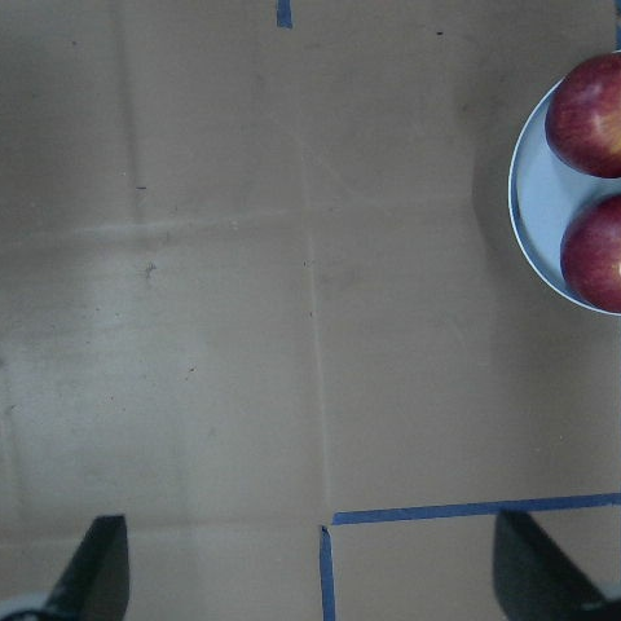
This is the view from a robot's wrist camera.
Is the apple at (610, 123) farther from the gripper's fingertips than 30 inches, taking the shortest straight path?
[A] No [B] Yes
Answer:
A
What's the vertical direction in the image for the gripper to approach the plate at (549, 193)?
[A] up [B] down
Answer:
A
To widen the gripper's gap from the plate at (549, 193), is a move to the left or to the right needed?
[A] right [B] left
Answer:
B
